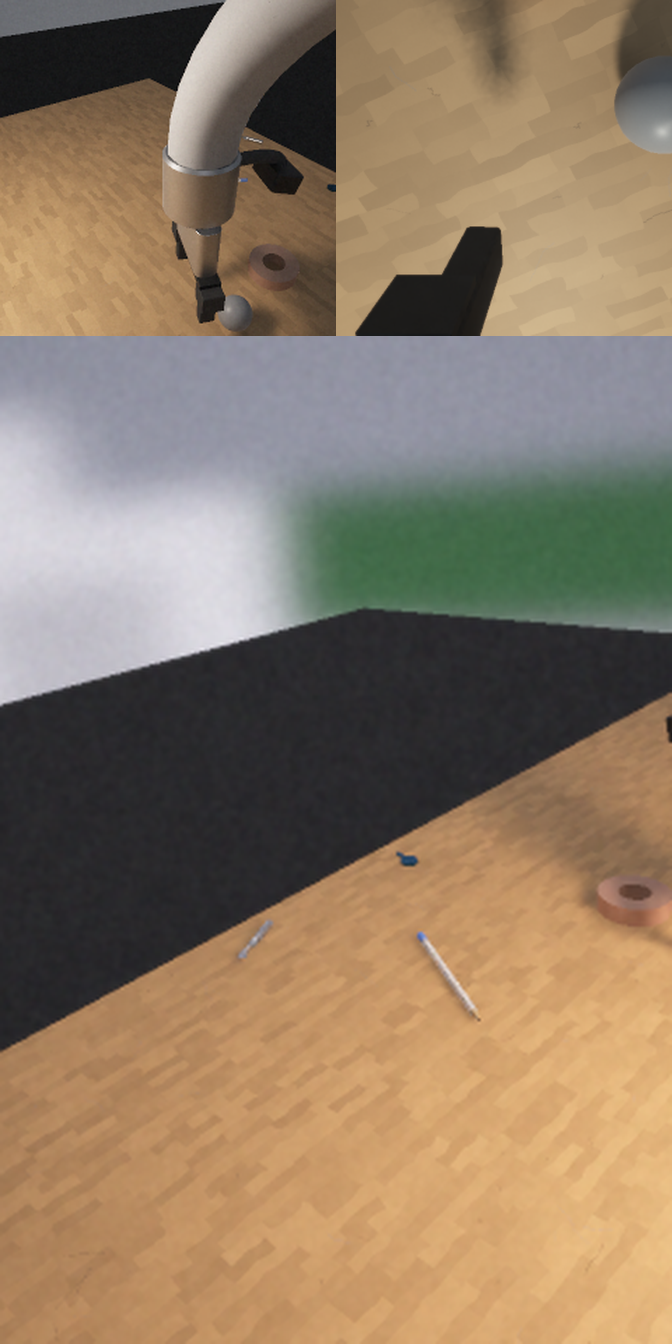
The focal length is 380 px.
Q: Does the ball near (664,105) sit beyond the 80 millimeters mark from the camera? True or false?
A: true
Q: Does the point at (417,270) sit beyond the 100 millimeters mark from the camera? True or false?
A: true
Q: Does the point at (420,182) sit beyond the 170 millimeters mark from the camera? True or false?
A: true
Q: Does the point at (368,170) sit beyond the 400 millimeters mark from the camera? True or false?
A: false
Q: Does the point at (582,152) sit beyond the 90 millimeters mark from the camera? True or false?
A: true
Q: Does the point at (361,235) sit beyond the 300 millimeters mark from the camera? True or false?
A: false
